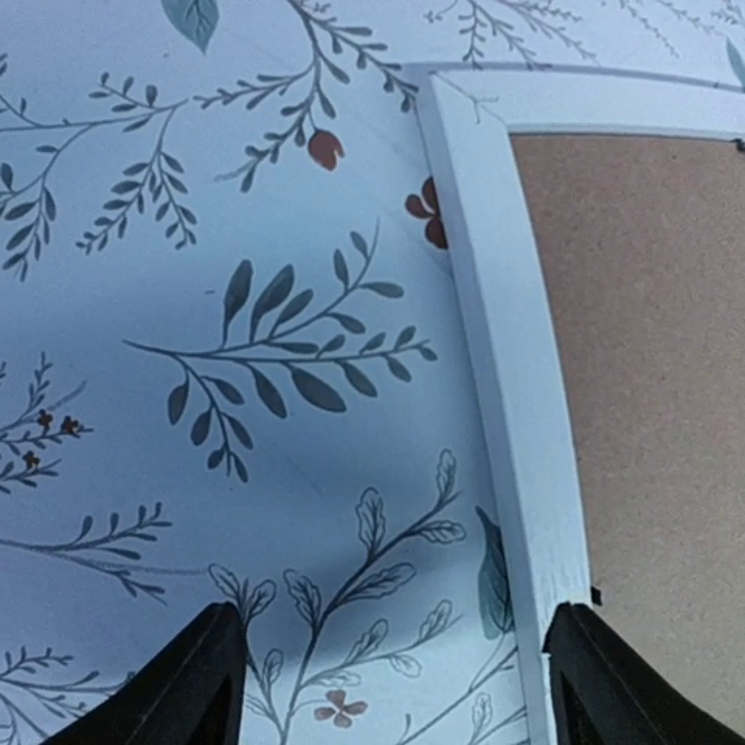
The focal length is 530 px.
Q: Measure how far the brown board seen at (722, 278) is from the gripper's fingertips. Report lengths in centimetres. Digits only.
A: 12.7
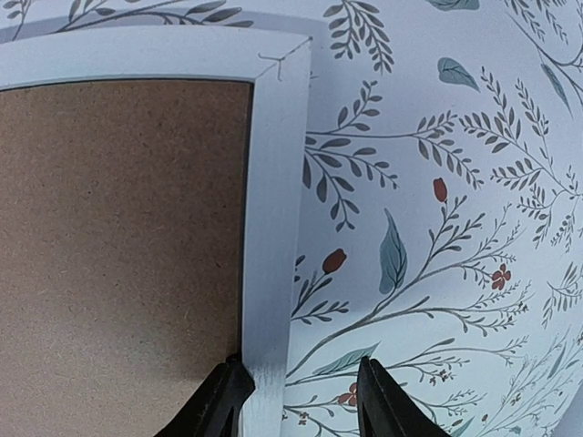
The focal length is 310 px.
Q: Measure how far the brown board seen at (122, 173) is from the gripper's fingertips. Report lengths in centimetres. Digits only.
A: 8.3
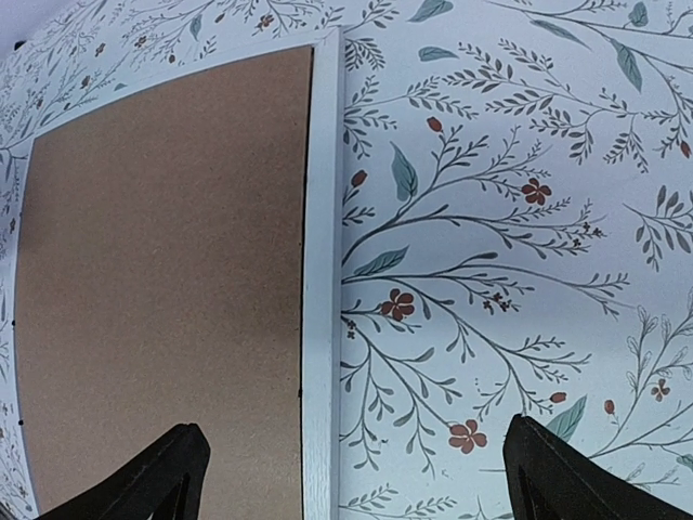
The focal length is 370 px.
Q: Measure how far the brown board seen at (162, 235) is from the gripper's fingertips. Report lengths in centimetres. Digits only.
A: 18.2
